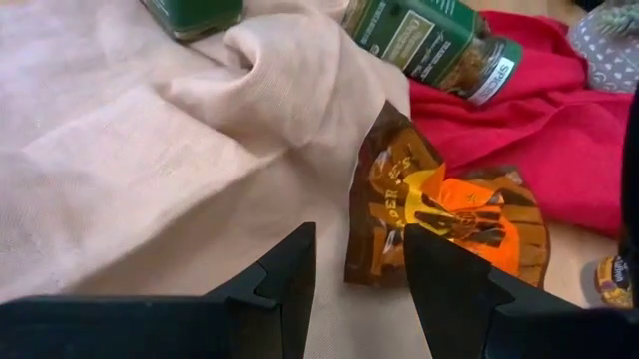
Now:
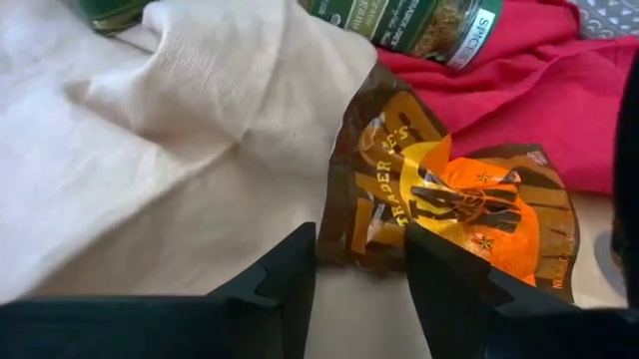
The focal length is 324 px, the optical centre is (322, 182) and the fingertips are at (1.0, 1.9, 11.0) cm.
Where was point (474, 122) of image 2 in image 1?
[485, 154]
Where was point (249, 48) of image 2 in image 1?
[314, 75]
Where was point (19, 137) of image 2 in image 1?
[126, 122]
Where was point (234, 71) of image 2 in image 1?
[303, 93]
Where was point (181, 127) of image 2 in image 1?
[252, 129]
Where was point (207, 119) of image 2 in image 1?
[275, 127]
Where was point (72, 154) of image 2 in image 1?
[169, 139]
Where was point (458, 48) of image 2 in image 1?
[480, 87]
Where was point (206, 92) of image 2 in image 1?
[281, 107]
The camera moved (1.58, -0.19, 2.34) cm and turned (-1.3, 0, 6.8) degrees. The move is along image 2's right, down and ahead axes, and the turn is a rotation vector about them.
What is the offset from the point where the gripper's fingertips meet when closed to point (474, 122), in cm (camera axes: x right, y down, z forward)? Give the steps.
Same point in image 1: (485, 154)
Lens distortion: small
Corrected for the turn = (485, 154) rotated by (1.3, 0, -6.8) degrees = (481, 127)
Parallax in x = 481 - 474 = 7 px, too small to triangulate
Estimated depth: about 16.4 cm
Right of the camera = (x - centre x) * depth / focal length = (474 - 322) * 16.4 / 324 = 7.7 cm
Down from the camera = (y - centre y) * depth / focal length = (122 - 182) * 16.4 / 324 = -3.0 cm
Offset = (right, down, depth) - fingertips = (7.7, -3.0, 16.4) - (1.0, 1.9, 11.0) = (6.7, -4.9, 5.4) cm
Between the fingers? no
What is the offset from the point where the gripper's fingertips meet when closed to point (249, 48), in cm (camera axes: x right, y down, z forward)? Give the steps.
Same point in image 1: (314, 75)
Lens distortion: small
Corrected for the turn = (314, 75) rotated by (1.3, 0, -6.8) degrees = (301, 69)
Parallax in x = 301 - 249 = 52 px
Pixels from centre = 301 - 322 = -21 px
Depth = (focal length * move right - pixels from centre * move ahead) / parallax = (324 * 1.58 - (-21) * 2.34) / 52 = (511.92 - (-49.14)) / 52 = 561.06 / 52 = 10.8 cm
Right of the camera = (x - centre x) * depth / focal length = (249 - 322) * 10.8 / 324 = -2.4 cm
Down from the camera = (y - centre y) * depth / focal length = (48 - 182) * 10.8 / 324 = -4.5 cm
Offset = (right, down, depth) - fingertips = (-2.4, -4.5, 10.8) - (1.0, 1.9, 11.0) = (-3.4, -6.4, -0.2) cm
Between the fingers? no
